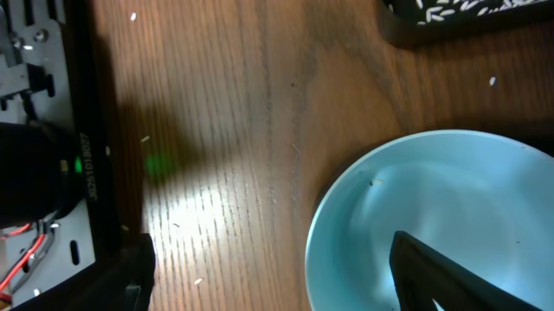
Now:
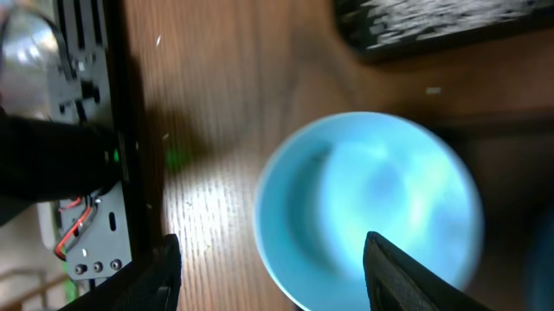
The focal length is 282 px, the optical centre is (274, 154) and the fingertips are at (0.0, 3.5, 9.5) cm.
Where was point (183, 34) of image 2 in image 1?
[166, 7]
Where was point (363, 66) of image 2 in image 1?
[400, 50]
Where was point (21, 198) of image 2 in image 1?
out of view
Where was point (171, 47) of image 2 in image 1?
[151, 23]
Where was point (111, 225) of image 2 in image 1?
[73, 258]
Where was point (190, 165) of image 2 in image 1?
[176, 175]
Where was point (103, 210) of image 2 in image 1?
[62, 238]
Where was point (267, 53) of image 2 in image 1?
[274, 32]
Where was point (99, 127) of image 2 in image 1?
[54, 127]
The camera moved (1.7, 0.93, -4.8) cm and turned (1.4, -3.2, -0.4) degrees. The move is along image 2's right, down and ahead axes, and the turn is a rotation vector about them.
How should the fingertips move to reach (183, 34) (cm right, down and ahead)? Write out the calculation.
Same point in image 1: (166, 7)
Lens distortion: small
Without the rotation = (166, 7) rotated by (-1.4, 3.2, 0.4) degrees = (186, 18)
Disparity in y = 18 - 34 = -16 px
Pixels from centre = 18 - 154 = -136 px
Depth = (focal length * move down - pixels from centre * move ahead) / disparity = (282 * 0.93 - (-136) * (-4.8)) / (-16) = (262.26 - 652.8) / (-16) = -390.54 / (-16) = 24.4 cm
Right of the camera = (x - centre x) * depth / focal length = (183 - 274) * 24.4 / 282 = -7.9 cm
Down from the camera = (y - centre y) * depth / focal length = (34 - 154) * 24.4 / 282 = -10.4 cm
Offset = (right, down, depth) - fingertips = (-7.9, -10.4, 24.4) - (0.0, 3.5, 9.5) = (-7.9, -13.9, 14.9) cm
Between the fingers? no
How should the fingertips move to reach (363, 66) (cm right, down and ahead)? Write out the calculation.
Same point in image 1: (400, 50)
Lens distortion: small
Without the rotation = (400, 50) rotated by (-1.4, 3.2, 0.4) degrees = (419, 56)
Disparity in x = 419 - 363 = 56 px
Pixels from centre = 419 - 274 = 145 px
Depth = (focal length * move right - pixels from centre * move ahead) / disparity = (282 * 1.7 - 145 * (-4.8)) / 56 = (479.4 - (-696)) / 56 = 1175.4 / 56 = 21.0 cm
Right of the camera = (x - centre x) * depth / focal length = (363 - 274) * 21.0 / 282 = 6.6 cm
Down from the camera = (y - centre y) * depth / focal length = (66 - 154) * 21.0 / 282 = -6.6 cm
Offset = (right, down, depth) - fingertips = (6.6, -6.6, 21.0) - (0.0, 3.5, 9.5) = (6.6, -10.1, 11.5) cm
Between the fingers? no
